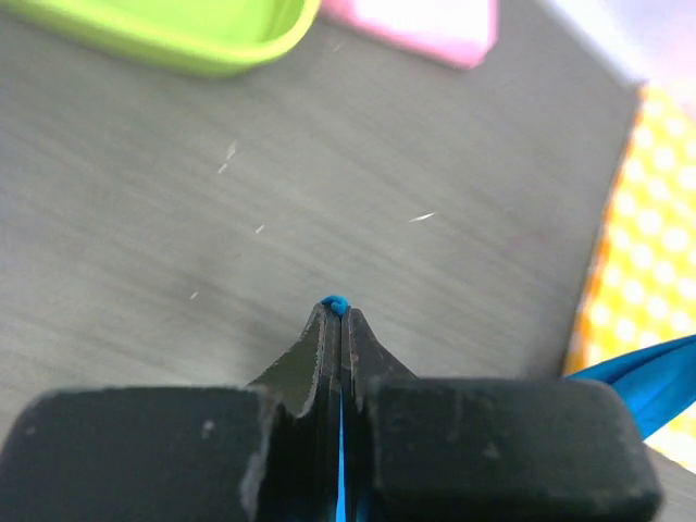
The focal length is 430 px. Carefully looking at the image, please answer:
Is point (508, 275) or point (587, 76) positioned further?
point (587, 76)

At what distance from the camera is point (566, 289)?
19.30 inches

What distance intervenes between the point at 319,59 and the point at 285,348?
0.255 meters

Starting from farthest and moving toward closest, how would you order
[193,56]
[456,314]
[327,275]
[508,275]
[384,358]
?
[508,275] > [456,314] > [327,275] > [193,56] > [384,358]

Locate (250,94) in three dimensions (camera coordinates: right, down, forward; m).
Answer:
(-0.081, -0.140, 0.351)

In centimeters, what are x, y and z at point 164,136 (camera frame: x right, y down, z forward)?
(-13.9, -9.6, 32.1)

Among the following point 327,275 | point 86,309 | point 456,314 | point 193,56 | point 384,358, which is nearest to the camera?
point 384,358

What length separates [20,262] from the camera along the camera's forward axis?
0.915 feet

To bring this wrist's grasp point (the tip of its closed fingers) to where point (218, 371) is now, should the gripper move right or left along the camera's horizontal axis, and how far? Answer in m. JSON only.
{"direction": "left", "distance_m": 0.097}

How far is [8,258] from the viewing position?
277 millimetres

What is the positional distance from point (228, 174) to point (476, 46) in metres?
0.272

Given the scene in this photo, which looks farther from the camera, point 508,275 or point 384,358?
point 508,275

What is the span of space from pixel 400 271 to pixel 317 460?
0.351 metres

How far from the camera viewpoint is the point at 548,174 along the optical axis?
0.491 meters

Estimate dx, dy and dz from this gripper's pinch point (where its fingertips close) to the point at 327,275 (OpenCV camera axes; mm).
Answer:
(-15, -8, 220)

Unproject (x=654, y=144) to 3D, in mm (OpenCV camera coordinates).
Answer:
(412, -161, 569)

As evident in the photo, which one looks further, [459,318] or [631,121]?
[631,121]

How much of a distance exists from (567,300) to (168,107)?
1.490ft

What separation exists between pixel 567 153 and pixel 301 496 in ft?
1.796

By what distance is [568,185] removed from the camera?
504 mm

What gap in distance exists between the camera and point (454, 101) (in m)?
0.440

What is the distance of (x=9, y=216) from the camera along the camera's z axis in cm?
27.8

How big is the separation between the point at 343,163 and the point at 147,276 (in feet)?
0.615

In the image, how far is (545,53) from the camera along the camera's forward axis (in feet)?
1.651

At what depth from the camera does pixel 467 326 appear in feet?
1.402

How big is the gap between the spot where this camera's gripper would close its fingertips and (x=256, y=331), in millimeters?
207

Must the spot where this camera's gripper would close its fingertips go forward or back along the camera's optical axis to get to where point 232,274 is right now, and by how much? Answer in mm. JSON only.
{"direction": "forward", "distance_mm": 187}
